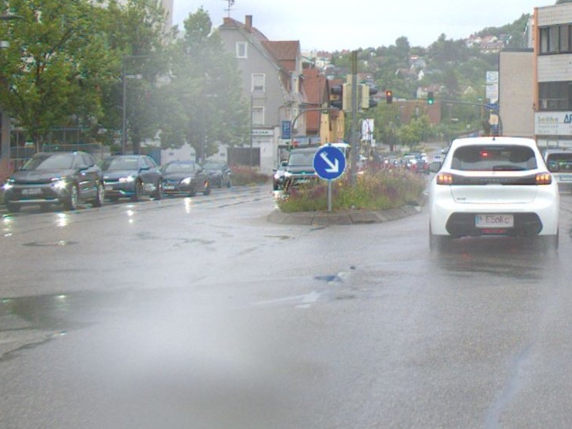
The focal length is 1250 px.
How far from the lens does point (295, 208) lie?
22.9m

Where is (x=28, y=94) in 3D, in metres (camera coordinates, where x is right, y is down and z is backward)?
(-11.51, -5.26, -58.77)

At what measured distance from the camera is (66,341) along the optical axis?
384 inches

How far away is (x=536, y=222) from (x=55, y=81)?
47.4 meters

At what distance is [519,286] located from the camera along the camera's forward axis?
1217 cm

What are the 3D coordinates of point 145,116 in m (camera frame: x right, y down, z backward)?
(-8.22, -5.60, -75.96)

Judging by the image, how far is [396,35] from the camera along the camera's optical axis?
22212 millimetres

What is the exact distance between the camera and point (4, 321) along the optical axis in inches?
425

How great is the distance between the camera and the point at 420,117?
22.4 meters

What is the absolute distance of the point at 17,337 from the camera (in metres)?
9.92

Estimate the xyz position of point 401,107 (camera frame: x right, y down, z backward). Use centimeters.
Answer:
(206, -183, -2235)

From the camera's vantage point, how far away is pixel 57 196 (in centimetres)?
3630

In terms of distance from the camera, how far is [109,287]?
1321 centimetres

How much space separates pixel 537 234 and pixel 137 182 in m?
30.7
